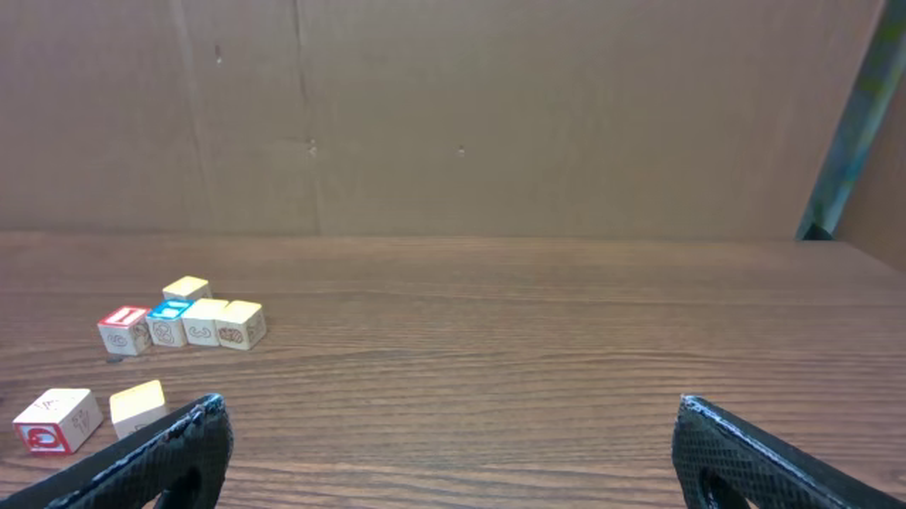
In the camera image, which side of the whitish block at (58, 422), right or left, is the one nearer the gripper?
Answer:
Right.
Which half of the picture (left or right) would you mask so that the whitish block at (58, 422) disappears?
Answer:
Left.
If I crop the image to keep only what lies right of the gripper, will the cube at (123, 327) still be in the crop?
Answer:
No.
